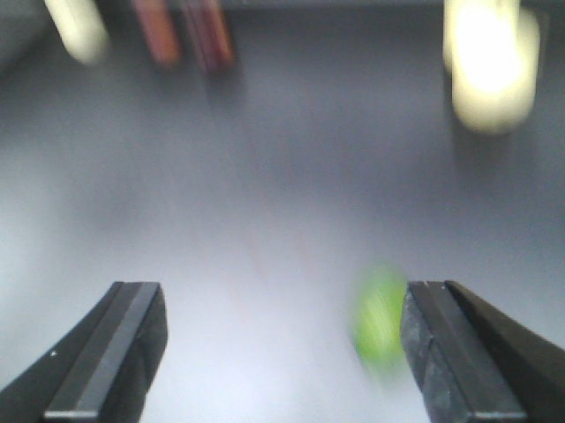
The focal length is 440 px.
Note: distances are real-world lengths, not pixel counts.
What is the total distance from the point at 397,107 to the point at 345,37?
4.92 inches

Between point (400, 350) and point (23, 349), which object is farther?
point (23, 349)

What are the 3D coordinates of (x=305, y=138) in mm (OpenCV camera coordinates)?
(27, -66, 482)

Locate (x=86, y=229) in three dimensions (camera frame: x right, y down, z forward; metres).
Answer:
(-0.216, 0.035, 0.484)

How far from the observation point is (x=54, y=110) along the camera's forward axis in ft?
1.904

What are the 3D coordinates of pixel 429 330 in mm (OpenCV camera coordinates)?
(32, 29, 95)

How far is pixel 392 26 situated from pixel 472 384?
520 mm

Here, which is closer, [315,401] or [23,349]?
[315,401]

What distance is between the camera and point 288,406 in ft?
1.216

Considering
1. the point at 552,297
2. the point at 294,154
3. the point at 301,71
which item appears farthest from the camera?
the point at 301,71

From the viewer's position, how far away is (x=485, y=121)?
447mm

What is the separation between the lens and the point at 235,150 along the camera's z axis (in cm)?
49.5

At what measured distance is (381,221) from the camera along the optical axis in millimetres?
421

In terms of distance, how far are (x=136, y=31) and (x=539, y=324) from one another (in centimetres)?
59.7

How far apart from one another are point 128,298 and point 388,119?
1.350 ft

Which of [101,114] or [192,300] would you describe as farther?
[101,114]

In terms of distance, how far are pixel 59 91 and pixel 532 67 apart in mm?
582

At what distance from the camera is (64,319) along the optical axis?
0.444 meters

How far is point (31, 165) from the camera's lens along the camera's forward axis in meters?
0.543

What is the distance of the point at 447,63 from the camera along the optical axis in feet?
1.605

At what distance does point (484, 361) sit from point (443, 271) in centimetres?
32.2

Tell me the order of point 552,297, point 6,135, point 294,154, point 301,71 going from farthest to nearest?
point 6,135 → point 301,71 → point 294,154 → point 552,297

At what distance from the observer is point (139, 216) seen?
47.9 cm
